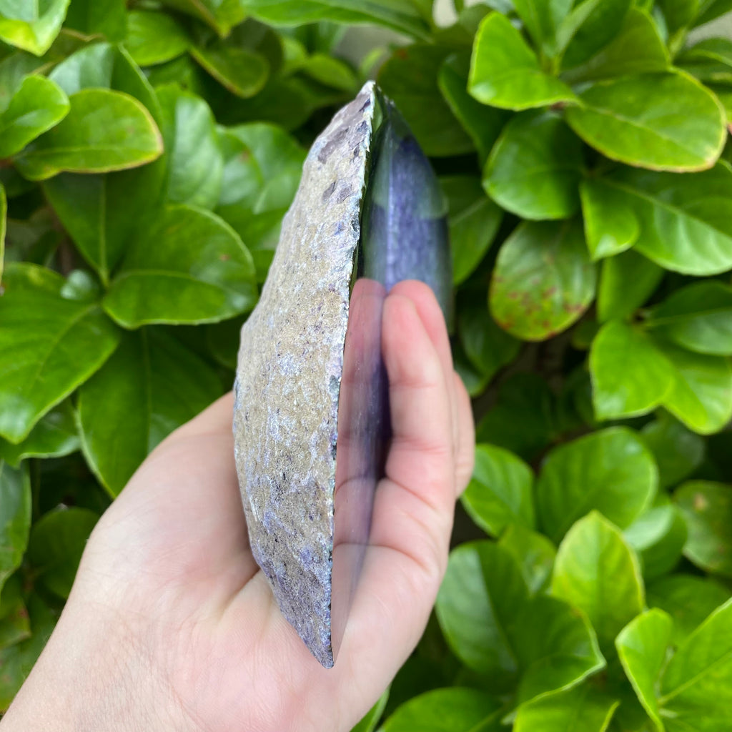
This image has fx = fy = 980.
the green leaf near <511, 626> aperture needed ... 3.3 centimetres
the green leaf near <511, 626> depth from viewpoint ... 33.5 centimetres
